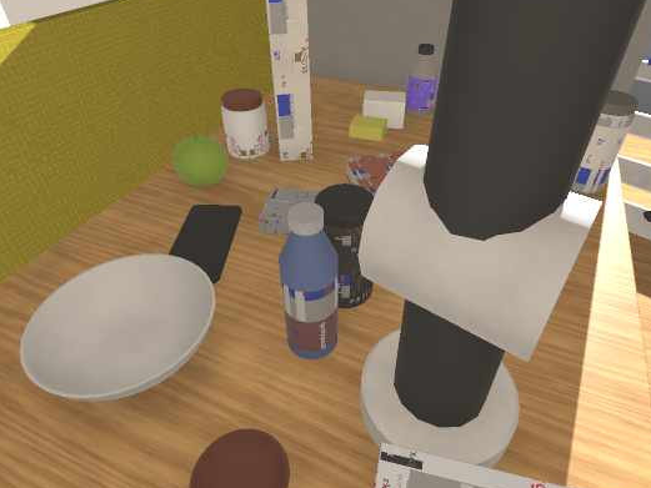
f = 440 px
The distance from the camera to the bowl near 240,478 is 14.6 inches.
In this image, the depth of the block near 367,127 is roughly 31.8 inches.
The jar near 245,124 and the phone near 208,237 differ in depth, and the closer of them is the phone.
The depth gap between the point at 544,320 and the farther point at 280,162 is 21.1 inches.
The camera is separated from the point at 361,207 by 17.1 inches.
